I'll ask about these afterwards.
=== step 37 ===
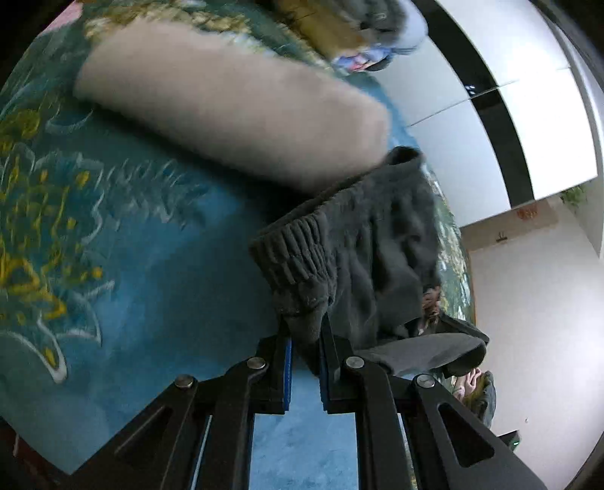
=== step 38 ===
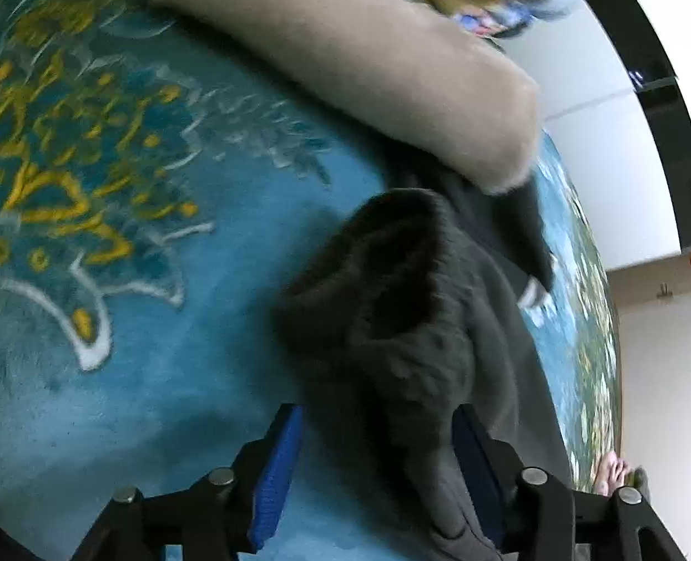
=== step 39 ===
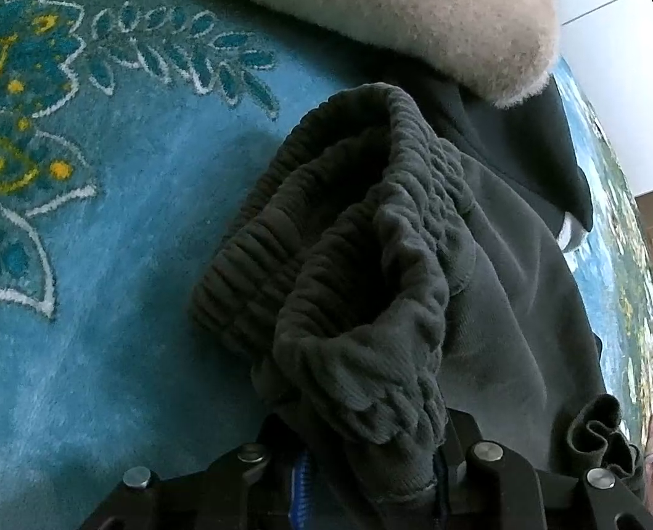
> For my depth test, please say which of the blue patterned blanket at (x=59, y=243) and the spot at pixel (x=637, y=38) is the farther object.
The spot at pixel (x=637, y=38)
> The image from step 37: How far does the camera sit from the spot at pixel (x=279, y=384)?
~0.069m
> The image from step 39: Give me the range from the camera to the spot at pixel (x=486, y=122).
~0.215m
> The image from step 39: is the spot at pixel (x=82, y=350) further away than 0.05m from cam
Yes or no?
Yes
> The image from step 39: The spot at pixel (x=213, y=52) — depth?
~0.148m
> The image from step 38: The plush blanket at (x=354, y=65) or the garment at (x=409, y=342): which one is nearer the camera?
The garment
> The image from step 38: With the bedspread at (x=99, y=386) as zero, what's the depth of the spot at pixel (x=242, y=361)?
~0.047m
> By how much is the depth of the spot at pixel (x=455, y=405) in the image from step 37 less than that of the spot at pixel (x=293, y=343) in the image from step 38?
0.122m
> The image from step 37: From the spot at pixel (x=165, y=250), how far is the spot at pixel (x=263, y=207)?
~0.122m
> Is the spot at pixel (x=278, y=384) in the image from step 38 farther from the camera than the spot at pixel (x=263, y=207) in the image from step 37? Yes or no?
No
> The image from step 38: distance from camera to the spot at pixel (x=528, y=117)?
~0.273m
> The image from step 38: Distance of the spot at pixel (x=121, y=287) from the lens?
~0.125m
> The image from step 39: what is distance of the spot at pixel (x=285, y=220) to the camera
~0.103m
